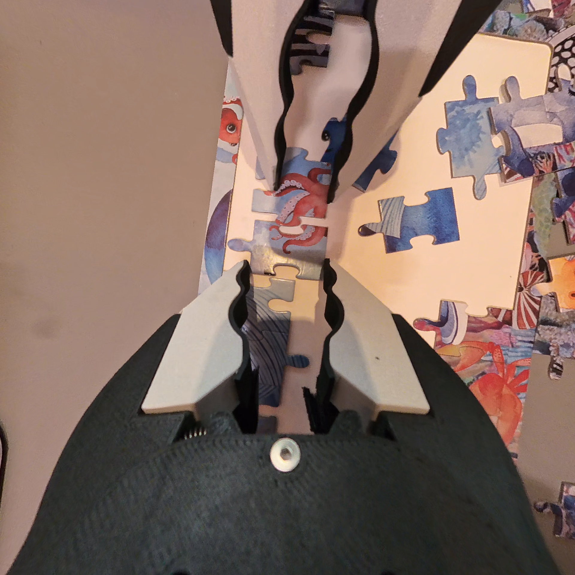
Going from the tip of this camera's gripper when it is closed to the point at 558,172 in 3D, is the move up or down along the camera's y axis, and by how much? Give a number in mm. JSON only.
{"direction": "up", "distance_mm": 57}

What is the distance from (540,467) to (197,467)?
22.6 centimetres

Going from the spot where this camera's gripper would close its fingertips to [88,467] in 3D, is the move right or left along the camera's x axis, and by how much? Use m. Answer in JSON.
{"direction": "left", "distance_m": 0.042}

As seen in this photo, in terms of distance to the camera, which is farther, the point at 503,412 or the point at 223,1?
the point at 503,412

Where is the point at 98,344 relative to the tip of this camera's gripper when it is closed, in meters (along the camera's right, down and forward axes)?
(-0.121, 0.052, 0.003)

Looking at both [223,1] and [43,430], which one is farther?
[43,430]

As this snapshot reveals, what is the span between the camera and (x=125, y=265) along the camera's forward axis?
154 millimetres

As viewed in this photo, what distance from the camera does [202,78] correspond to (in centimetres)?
15.2

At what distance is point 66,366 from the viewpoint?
0.506 ft

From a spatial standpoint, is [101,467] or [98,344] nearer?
[101,467]

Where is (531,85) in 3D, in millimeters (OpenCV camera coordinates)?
(154, -127, 152)

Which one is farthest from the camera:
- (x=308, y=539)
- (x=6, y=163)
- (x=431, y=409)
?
(x=6, y=163)

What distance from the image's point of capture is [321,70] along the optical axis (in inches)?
6.00

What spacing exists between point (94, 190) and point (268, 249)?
0.382ft

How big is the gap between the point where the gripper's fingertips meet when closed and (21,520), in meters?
0.238

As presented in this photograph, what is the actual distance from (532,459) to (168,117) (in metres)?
0.319

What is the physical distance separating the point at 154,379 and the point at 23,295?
0.157m

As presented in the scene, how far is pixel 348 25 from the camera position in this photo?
0.498ft

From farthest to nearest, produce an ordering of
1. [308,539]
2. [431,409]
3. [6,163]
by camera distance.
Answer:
[6,163]
[431,409]
[308,539]

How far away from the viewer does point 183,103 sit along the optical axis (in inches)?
6.00

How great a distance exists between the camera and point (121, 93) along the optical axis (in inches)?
5.99

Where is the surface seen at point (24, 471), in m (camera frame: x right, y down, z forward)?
(-0.169, 0.118, 0.155)

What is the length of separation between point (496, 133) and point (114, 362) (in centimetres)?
28.3

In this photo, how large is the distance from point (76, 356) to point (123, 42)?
0.659 feet

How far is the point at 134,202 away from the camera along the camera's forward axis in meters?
0.153

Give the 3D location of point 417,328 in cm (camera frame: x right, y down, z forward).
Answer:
(8.3, 2.6, 15.5)

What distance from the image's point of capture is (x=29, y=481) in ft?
0.508
